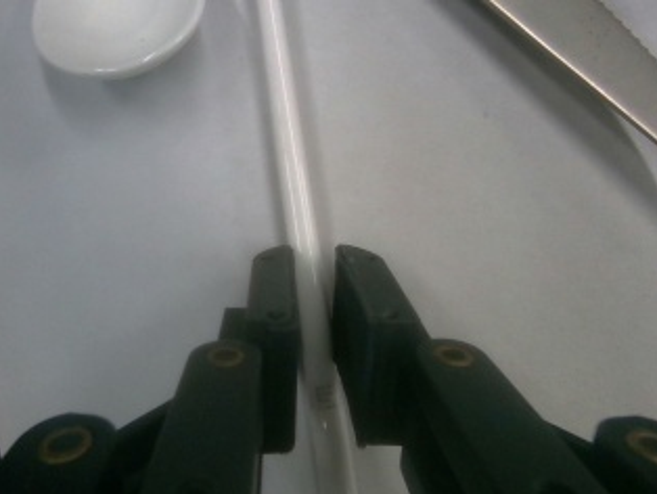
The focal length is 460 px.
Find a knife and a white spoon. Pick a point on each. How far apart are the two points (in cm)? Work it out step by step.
Knife: pixel (574, 26), depth ~ 11.0 cm
White spoon: pixel (105, 38), depth ~ 10.8 cm
Difference across the image ~ 11.4 cm
Depth difference = 11.0 - 10.8 = 0.2 cm
Straight-line distance = sqrt(difference across the image**2 + depth difference**2) = sqrt(11.4**2 + 0.2**2) = 11.4 cm
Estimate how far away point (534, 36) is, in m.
0.112
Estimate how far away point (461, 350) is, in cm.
6.8
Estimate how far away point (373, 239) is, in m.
0.114
